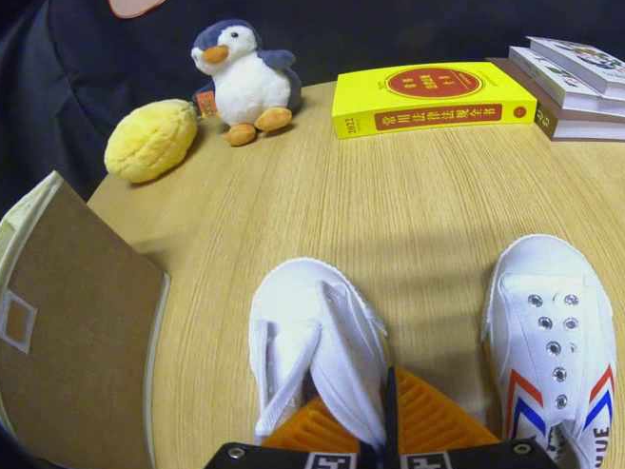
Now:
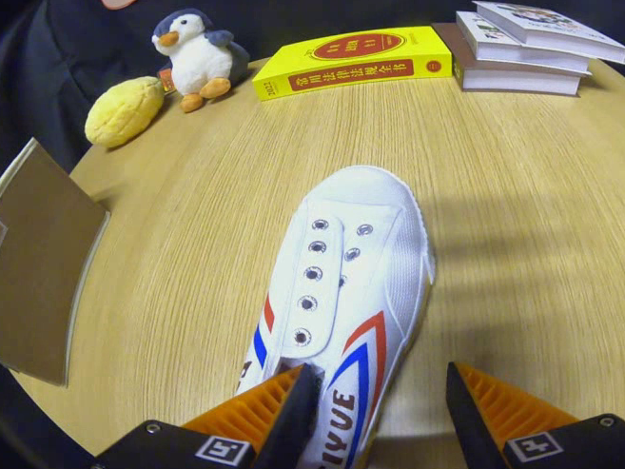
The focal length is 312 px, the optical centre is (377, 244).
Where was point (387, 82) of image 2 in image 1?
[477, 126]
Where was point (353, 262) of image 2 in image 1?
[574, 331]
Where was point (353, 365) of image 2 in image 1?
[602, 411]
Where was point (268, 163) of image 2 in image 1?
[393, 218]
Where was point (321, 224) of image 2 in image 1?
[536, 300]
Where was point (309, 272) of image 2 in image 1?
[551, 347]
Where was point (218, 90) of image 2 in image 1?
[277, 122]
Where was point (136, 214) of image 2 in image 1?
[211, 274]
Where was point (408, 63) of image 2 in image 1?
[498, 108]
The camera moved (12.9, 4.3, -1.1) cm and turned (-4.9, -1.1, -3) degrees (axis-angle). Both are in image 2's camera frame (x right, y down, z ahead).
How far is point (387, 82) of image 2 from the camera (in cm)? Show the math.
Match in image 1: (477, 126)
Lens distortion: too large to triangulate
Depth ≈ 34.9 cm
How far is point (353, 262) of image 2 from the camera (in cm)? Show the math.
Match in image 1: (574, 331)
Lens distortion: too large to triangulate
Depth ≈ 16.0 cm
